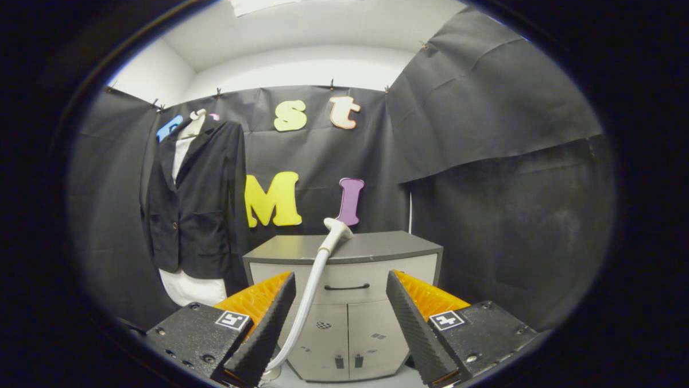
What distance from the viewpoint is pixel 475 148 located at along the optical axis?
45.5cm

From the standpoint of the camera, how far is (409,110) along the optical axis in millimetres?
820

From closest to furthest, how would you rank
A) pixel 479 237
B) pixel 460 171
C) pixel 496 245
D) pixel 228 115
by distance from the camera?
pixel 496 245 → pixel 479 237 → pixel 460 171 → pixel 228 115

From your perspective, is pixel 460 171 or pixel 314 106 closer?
pixel 460 171

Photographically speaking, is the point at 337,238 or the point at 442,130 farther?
the point at 442,130

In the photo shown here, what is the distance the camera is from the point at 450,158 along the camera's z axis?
579 mm

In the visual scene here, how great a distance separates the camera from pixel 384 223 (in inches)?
40.38

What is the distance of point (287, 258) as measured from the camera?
41.9cm

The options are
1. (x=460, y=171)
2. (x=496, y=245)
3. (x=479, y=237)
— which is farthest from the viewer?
(x=460, y=171)

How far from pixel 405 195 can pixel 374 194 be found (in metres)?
0.181

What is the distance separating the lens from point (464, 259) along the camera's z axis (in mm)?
542

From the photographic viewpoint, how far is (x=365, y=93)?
1.064 m

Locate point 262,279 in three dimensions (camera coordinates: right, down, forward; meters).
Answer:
(-0.219, 0.256, 0.405)

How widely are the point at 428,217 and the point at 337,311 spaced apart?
2.104 ft

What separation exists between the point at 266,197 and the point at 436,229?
0.845 m

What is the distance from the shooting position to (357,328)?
0.413 m

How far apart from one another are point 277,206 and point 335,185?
1.107 feet

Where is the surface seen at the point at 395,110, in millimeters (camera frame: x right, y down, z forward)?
(303, -571, 966)

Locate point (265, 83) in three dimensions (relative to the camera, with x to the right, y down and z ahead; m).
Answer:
(-0.552, -0.901, 0.984)

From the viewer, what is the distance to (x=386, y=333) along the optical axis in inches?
16.48

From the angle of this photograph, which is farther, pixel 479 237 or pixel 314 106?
pixel 314 106

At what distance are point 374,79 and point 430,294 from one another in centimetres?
142.8

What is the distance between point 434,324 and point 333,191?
3.145ft
